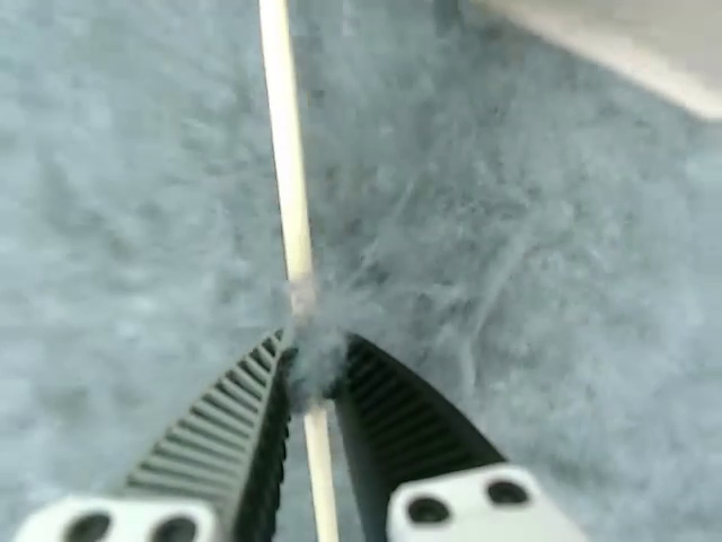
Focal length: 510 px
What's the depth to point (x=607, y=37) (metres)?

It's 0.113 metres away.

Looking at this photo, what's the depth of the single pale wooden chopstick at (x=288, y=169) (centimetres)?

The single pale wooden chopstick at (x=288, y=169) sits about 11.6 centimetres away.

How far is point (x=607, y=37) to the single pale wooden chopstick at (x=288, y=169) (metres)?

About 0.077 metres, straight-line.

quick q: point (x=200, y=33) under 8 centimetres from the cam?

No

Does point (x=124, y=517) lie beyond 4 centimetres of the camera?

Yes

